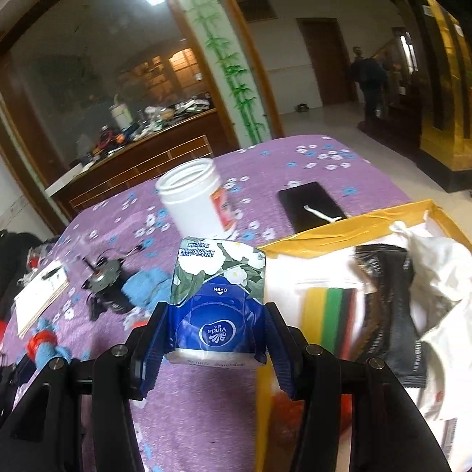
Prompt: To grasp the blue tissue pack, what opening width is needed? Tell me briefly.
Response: Something like 5.0 centimeters.

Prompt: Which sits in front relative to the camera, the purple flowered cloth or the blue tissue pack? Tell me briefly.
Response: The nearer one is the blue tissue pack.

